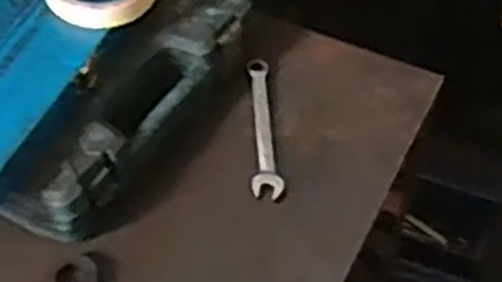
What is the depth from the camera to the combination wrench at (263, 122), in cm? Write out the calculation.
Edges: (264, 60), (268, 199)
Physical size across the view: about 12.1 cm
Size in pixels = sqrt((268 - 264)^2 + (199 - 60)^2) = 139 px
Focal length: about 880 px
Distance = focal length * physical size / size in pixels = 880 * 12.1 / 139 = 76.6 cm
